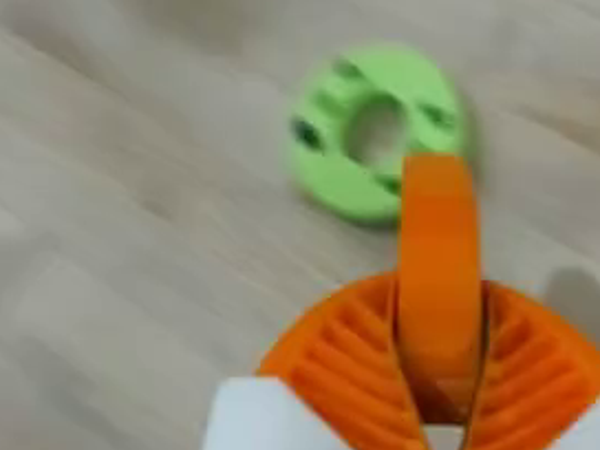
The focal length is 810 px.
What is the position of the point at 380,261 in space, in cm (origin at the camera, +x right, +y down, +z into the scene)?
(4.0, 1.8, 40.2)

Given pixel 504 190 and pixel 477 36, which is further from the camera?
pixel 477 36

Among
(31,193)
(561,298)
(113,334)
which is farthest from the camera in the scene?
(31,193)

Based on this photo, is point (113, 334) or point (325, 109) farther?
point (113, 334)

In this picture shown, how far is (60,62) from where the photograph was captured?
1.742 ft

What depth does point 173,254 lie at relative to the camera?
45.5 centimetres

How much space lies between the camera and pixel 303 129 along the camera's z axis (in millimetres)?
421

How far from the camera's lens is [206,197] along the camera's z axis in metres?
0.458

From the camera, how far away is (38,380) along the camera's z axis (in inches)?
18.42

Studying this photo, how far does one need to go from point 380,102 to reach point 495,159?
67 millimetres

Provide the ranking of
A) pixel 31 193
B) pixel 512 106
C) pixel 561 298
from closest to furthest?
pixel 561 298 < pixel 512 106 < pixel 31 193

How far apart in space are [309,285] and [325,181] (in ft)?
0.176

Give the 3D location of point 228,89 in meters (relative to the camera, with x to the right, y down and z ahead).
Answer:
(-0.039, -0.076, 0.474)

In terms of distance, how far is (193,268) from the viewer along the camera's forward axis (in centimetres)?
44.7

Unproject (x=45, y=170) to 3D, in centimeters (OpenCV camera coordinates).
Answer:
(-14.8, -3.1, 51.1)

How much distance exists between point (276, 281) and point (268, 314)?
1.8cm

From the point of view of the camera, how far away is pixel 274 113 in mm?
456

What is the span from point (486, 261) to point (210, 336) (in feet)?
0.491

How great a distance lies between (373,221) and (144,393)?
6.03 inches

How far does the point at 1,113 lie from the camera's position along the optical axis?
53.9cm

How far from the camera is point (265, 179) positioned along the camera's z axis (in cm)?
44.5

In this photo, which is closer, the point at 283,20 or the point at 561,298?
the point at 561,298

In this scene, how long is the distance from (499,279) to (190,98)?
0.701 feet
